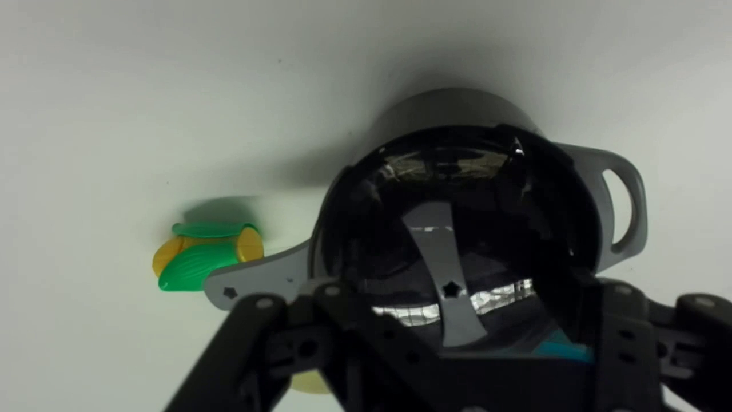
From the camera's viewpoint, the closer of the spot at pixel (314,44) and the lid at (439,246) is the lid at (439,246).
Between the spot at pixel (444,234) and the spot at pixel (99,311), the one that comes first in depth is the spot at pixel (444,234).
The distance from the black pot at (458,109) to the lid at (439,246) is 58 mm.
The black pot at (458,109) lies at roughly 174 mm from the camera.
